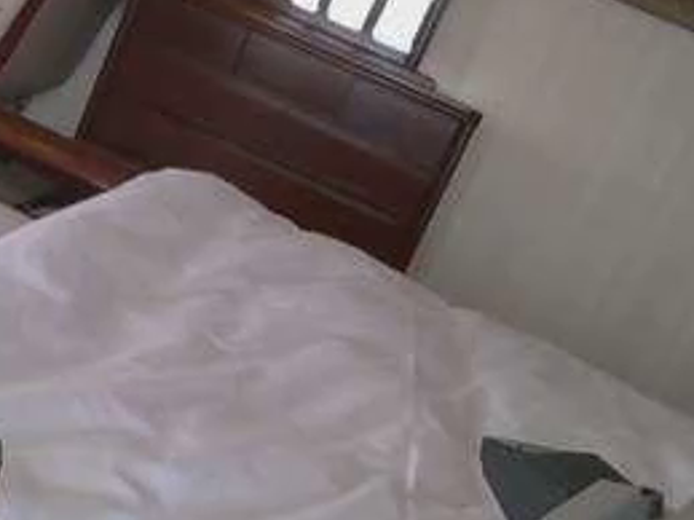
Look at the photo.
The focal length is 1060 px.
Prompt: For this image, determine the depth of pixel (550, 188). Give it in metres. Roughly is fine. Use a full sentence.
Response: The camera is separated from pixel (550, 188) by 3.7 m.

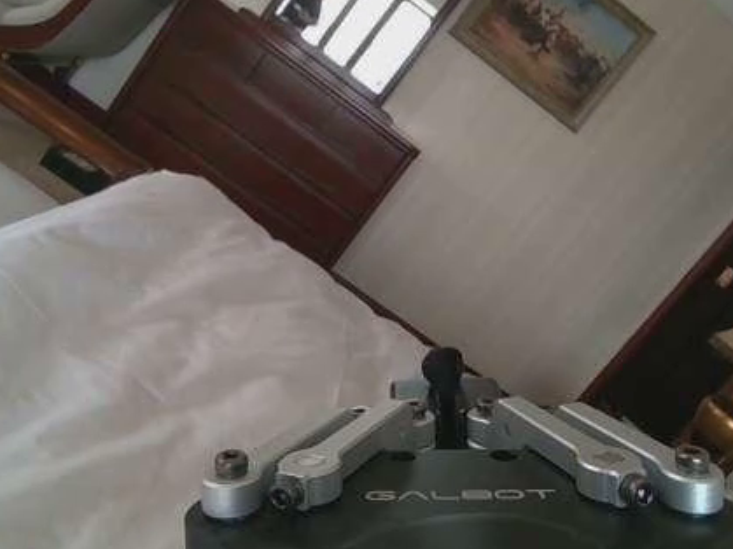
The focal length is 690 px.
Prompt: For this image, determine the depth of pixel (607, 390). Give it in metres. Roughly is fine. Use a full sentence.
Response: The camera is separated from pixel (607, 390) by 3.5 m.

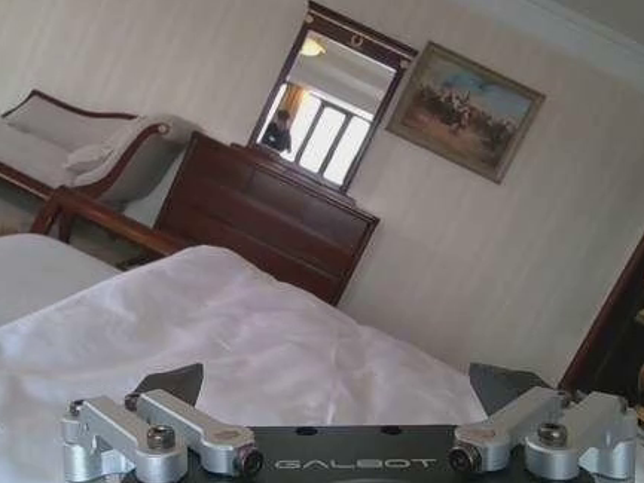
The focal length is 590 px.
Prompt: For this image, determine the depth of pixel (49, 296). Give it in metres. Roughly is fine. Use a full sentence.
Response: The camera is separated from pixel (49, 296) by 1.4 m.

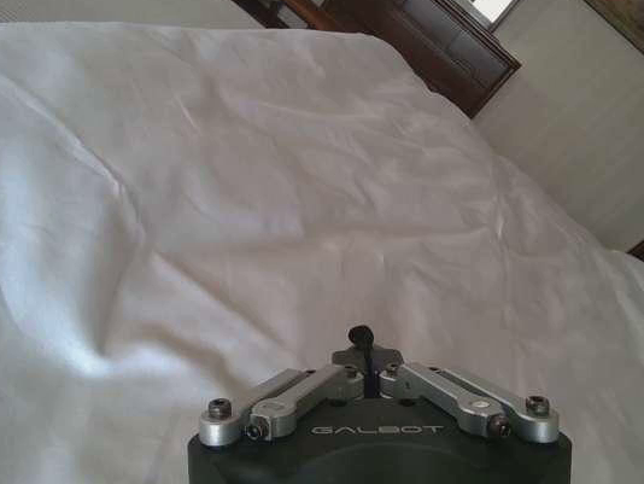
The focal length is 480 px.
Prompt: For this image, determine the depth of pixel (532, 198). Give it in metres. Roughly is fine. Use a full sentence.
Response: The camera is separated from pixel (532, 198) by 1.2 m.

